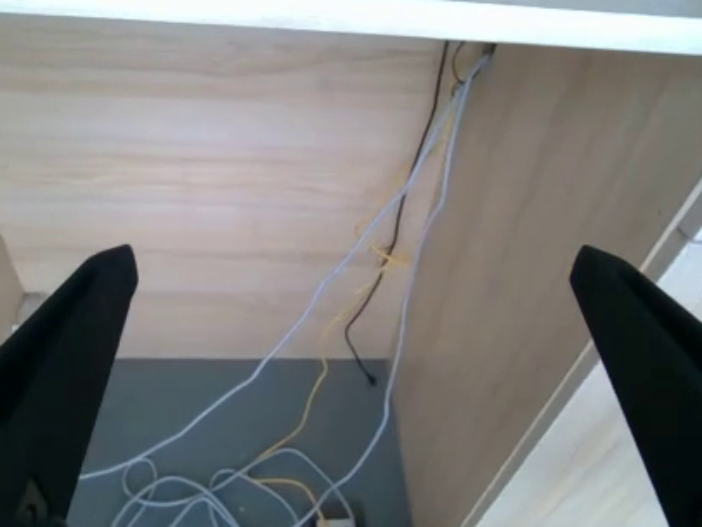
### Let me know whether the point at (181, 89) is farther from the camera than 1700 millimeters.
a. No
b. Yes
a.

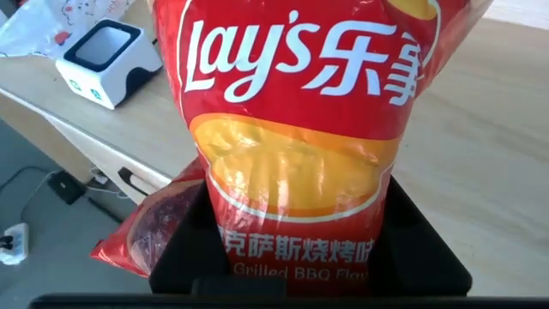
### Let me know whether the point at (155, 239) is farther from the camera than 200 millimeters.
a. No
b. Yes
a.

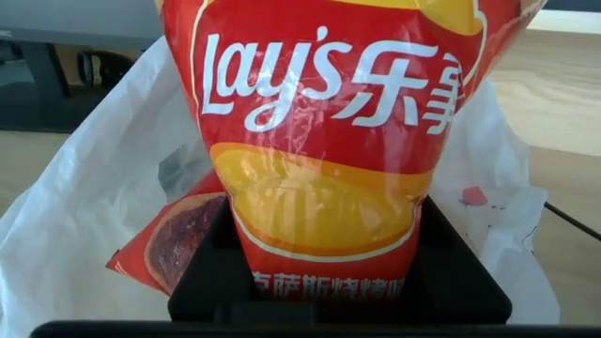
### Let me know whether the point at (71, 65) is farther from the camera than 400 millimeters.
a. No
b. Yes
b.

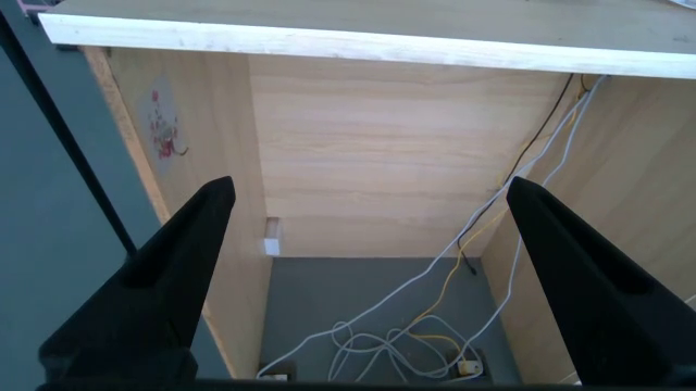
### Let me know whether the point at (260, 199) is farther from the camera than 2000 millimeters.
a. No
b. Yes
a.

